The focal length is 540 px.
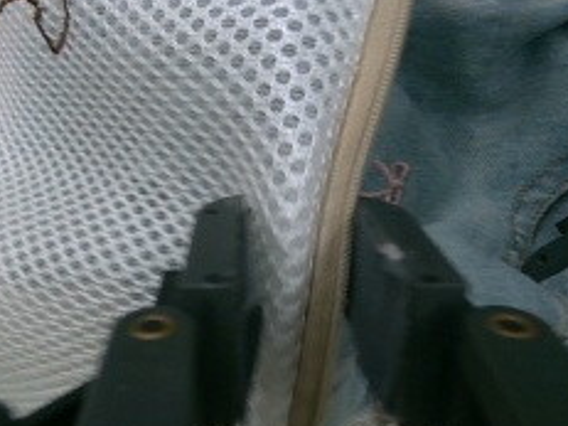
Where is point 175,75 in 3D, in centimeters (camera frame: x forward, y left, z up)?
(9.8, 2.0, 2.6)

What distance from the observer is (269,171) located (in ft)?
0.303

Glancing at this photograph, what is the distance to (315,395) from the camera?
0.092 m

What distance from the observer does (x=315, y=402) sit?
0.092m

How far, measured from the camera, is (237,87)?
9.4 cm

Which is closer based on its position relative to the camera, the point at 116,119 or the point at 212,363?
the point at 212,363

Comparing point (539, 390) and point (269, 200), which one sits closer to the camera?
point (539, 390)

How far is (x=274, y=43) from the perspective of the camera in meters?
0.093

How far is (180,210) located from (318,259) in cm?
2.9

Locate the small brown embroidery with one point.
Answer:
[389, 178]

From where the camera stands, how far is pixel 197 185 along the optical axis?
10.0cm

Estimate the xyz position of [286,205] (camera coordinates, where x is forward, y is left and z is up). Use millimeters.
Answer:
(91, 0, 1)

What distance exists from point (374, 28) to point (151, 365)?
0.073 metres

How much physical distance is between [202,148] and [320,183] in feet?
0.076

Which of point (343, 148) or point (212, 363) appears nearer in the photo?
point (212, 363)

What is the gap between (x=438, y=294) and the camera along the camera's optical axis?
2.74 inches

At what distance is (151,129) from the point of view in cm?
10.2

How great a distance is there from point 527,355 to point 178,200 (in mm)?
65
